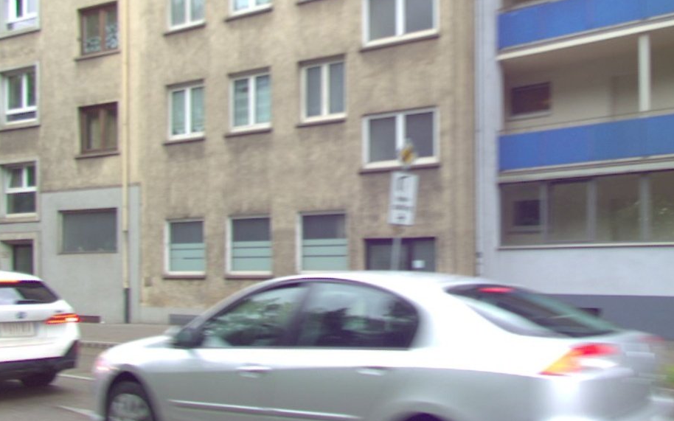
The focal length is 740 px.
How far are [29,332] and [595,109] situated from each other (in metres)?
12.2

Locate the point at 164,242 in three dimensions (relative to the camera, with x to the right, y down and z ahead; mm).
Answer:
(-4519, 830, 19948)

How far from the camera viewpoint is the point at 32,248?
23013mm

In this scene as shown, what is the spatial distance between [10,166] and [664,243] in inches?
759

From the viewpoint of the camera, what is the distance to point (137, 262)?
67.3ft

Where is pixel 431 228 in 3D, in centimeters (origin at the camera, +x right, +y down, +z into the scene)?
(200, 36, 1530)

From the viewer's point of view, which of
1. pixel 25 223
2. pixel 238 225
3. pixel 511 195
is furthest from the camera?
pixel 25 223

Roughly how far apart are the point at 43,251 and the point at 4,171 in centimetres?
311

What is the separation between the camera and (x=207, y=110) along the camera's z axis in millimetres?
19263

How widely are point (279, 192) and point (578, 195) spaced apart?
6910 millimetres

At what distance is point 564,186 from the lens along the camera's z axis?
53.6 feet

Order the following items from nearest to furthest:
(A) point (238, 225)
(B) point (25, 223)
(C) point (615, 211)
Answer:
(C) point (615, 211), (A) point (238, 225), (B) point (25, 223)

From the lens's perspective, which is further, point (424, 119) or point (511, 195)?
point (511, 195)

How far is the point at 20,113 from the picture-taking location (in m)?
23.7

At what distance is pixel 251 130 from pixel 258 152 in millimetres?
733

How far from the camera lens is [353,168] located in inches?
651

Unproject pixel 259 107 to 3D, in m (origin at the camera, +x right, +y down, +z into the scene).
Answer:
(-1.88, -2.46, 18.61)

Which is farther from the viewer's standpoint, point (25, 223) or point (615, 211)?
point (25, 223)

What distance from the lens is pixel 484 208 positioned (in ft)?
52.3

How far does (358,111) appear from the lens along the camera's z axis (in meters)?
16.6

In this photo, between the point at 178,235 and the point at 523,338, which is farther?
the point at 178,235

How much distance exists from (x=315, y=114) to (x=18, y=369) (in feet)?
35.8

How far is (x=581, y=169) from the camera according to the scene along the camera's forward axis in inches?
580
